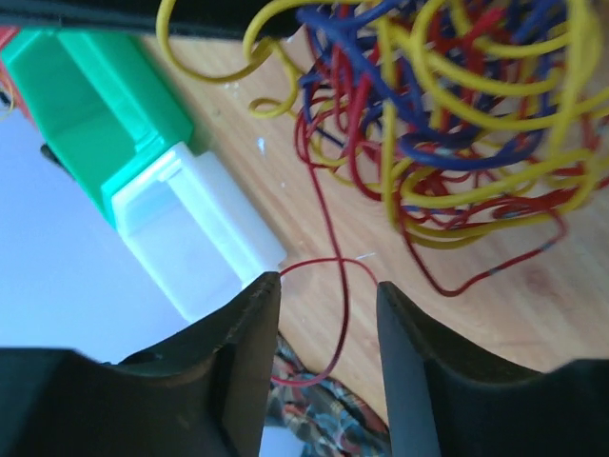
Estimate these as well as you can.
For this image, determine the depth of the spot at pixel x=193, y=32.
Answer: Roughly 0.088 m.
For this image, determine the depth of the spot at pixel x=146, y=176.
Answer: Roughly 0.293 m.
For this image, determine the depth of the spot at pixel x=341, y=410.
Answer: Roughly 0.425 m.
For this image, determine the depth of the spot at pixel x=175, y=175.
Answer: Roughly 0.291 m.
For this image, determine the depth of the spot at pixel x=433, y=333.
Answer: Roughly 0.090 m.
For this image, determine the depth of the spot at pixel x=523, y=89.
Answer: Roughly 0.076 m.
